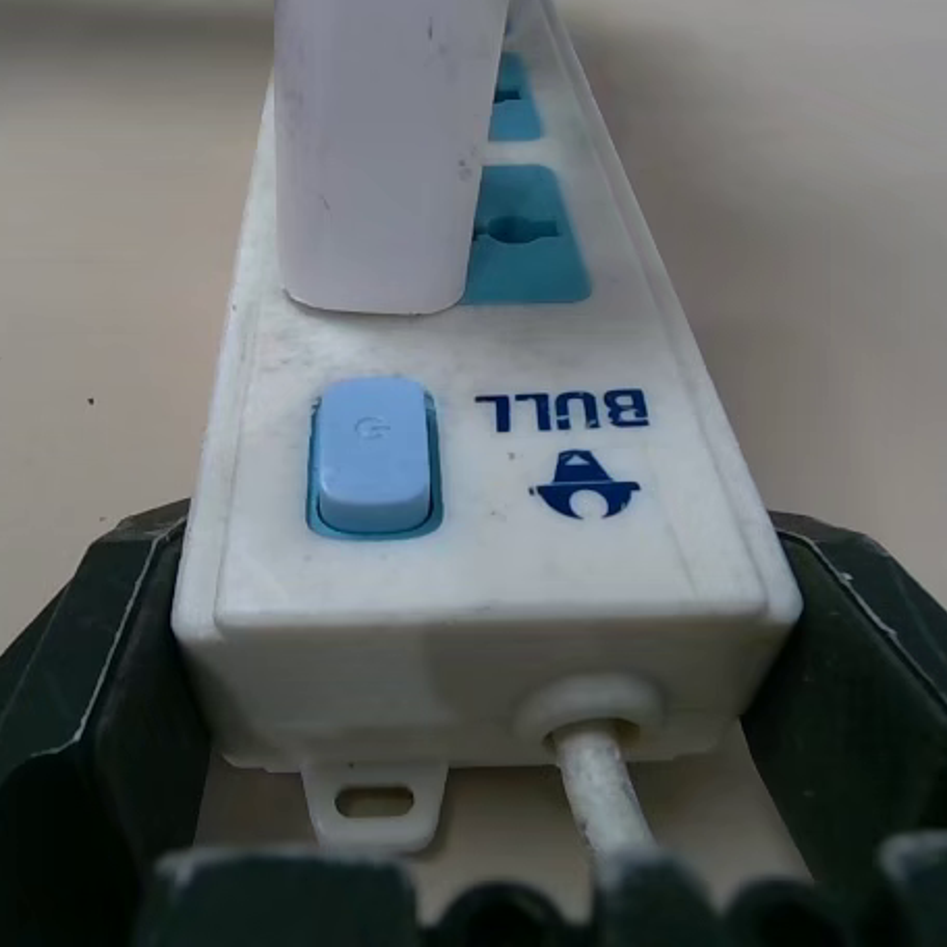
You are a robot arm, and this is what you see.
<question>How wide do my fingers need to spread to hold the switch @ [372, 428] in mm?</question>
<answer>11</answer>
